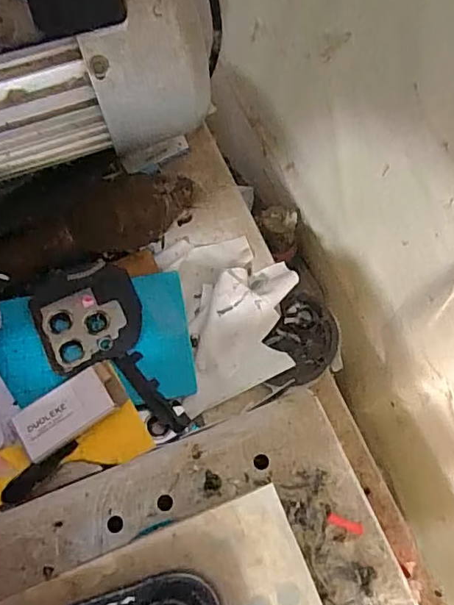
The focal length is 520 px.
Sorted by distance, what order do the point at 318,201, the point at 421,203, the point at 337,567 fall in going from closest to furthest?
the point at 337,567
the point at 421,203
the point at 318,201

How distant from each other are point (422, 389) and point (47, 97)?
26.1 centimetres

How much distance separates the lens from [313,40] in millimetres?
305

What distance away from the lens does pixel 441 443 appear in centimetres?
32.5

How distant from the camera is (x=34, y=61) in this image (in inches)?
9.04

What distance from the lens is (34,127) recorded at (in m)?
0.252

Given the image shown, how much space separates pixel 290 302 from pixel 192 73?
132mm

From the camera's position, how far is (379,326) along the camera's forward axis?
1.133 ft

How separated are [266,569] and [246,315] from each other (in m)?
0.168

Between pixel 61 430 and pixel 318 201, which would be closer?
pixel 61 430

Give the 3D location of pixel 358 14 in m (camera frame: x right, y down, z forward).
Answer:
(0.067, -0.146, 0.264)

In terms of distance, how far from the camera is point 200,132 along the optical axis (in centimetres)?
35.7

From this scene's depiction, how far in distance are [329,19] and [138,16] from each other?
0.111m

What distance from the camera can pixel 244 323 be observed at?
290 millimetres

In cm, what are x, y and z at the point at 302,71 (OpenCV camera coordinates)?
(4.8, -14.9, 33.5)

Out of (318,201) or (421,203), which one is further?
(318,201)

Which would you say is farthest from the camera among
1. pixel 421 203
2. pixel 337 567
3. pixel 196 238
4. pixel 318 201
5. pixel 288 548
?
pixel 318 201

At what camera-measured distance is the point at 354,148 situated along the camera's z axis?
0.313 metres

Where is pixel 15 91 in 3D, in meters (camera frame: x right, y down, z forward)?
(-0.097, -0.096, 0.236)

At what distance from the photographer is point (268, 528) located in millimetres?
140

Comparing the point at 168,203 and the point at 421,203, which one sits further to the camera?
the point at 168,203

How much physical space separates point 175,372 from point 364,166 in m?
0.163

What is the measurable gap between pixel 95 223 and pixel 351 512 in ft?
0.674
